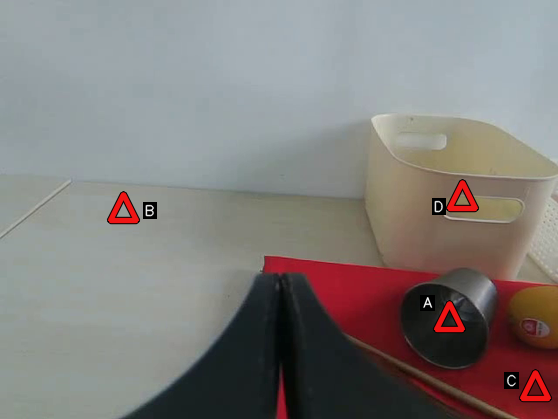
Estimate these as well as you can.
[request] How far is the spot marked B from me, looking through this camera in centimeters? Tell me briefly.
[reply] Depth: 62.6 centimetres.
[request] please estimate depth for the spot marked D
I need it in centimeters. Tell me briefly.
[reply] About 42.9 centimetres.
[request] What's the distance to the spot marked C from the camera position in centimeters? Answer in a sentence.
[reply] The spot marked C sits about 35.0 centimetres away.
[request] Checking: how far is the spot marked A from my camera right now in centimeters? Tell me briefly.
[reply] Maybe 41.1 centimetres.
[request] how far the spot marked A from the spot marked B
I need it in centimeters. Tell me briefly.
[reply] About 45.3 centimetres, straight-line.
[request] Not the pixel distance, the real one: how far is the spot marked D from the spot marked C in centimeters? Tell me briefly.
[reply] About 17.3 centimetres apart.
